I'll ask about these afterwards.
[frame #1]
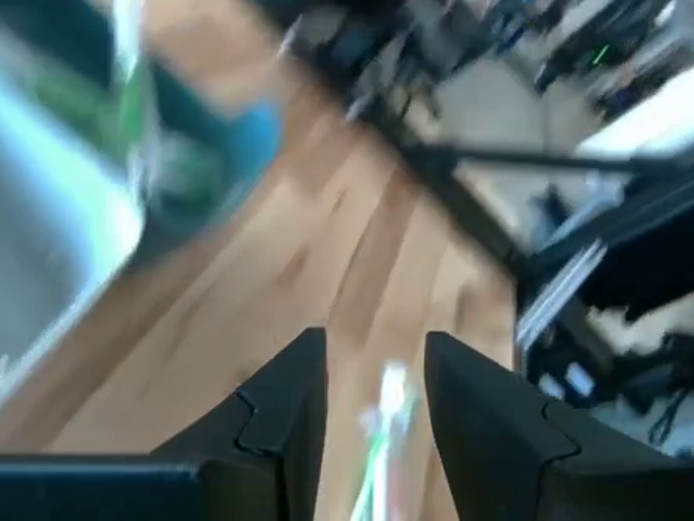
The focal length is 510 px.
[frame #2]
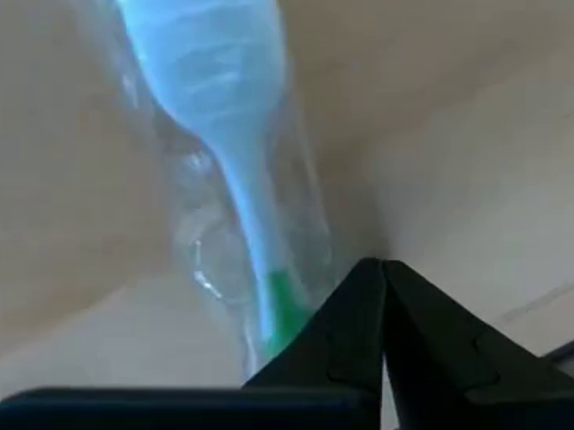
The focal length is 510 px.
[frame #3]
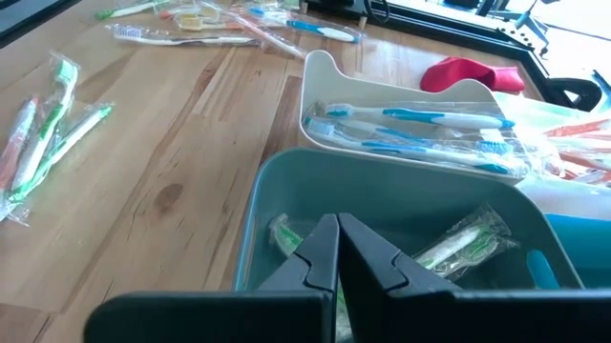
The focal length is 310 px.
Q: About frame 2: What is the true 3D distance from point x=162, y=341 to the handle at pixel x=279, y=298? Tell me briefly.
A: Around 1.0 inches.
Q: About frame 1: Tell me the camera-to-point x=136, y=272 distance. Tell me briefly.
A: That's 11.5 inches.
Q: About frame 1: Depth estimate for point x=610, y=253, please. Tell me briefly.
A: Close to 25.6 inches.
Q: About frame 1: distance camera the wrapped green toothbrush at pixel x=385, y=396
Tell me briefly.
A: Approximately 15.3 inches.
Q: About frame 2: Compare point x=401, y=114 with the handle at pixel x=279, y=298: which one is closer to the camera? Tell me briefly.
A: It looks like point x=401, y=114 is nearer.
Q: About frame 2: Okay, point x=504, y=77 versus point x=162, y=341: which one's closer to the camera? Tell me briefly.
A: Closer: point x=504, y=77
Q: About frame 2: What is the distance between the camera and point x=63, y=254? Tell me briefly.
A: Maybe 3.2 inches.
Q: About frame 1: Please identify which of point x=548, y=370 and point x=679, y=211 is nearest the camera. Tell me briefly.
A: That would be point x=679, y=211.
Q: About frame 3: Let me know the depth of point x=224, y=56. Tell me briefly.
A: It's about 16.1 inches away.
